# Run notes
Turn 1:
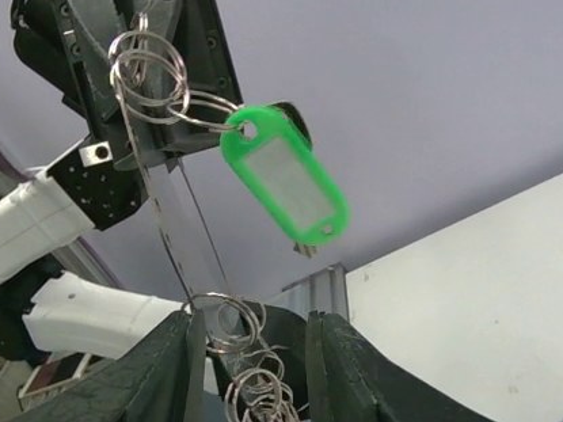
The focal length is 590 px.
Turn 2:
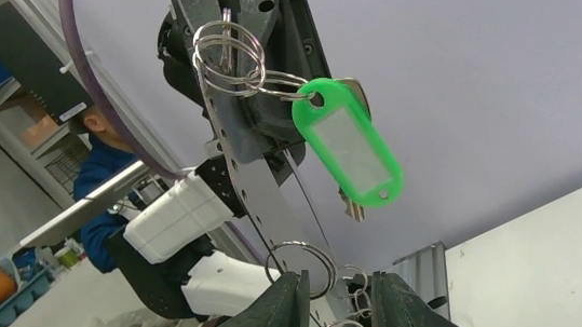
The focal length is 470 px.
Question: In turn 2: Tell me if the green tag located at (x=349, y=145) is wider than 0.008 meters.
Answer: yes

